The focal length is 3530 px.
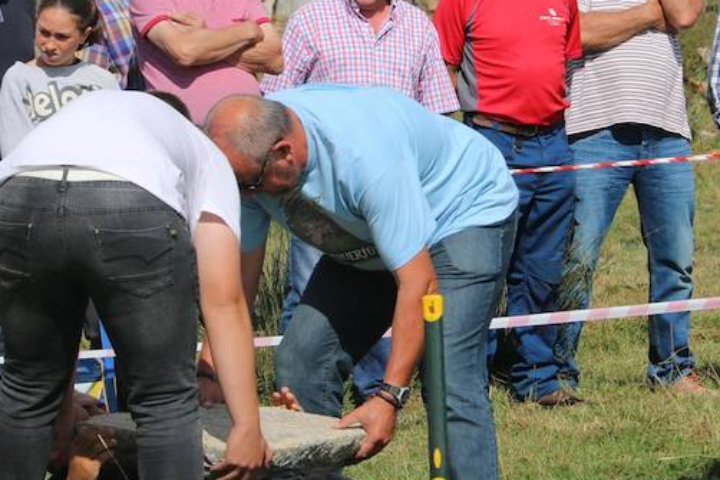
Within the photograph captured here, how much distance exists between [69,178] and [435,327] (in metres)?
2.29

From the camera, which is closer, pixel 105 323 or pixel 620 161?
pixel 105 323

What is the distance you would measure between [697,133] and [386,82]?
44.9 feet

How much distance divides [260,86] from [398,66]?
72cm

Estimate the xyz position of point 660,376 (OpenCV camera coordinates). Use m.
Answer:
(1.49, 0.68, 17.50)

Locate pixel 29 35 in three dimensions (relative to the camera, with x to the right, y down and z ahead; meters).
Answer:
(-1.57, -0.98, 16.80)

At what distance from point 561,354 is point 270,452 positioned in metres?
7.00

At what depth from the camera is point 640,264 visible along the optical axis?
23.6 meters

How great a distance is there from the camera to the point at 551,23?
17.3 m

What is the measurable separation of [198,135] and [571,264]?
7.52 meters

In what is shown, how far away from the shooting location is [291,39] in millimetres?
16801

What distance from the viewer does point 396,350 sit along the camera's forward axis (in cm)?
1061

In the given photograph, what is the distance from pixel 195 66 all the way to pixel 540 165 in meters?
2.45

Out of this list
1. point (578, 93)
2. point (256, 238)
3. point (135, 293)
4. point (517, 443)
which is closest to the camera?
point (135, 293)

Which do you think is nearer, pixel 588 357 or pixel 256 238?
pixel 256 238

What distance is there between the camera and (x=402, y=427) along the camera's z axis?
52.1 feet

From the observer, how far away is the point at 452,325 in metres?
11.3

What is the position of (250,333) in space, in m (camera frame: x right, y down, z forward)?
(-0.32, 0.28, 10.46)

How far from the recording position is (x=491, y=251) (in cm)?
1149

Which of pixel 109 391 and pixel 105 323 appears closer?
pixel 105 323

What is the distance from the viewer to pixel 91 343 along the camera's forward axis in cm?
1692

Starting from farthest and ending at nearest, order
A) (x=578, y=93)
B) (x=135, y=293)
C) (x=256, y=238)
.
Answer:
(x=578, y=93) > (x=256, y=238) > (x=135, y=293)

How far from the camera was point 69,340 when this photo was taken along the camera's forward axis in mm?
10365
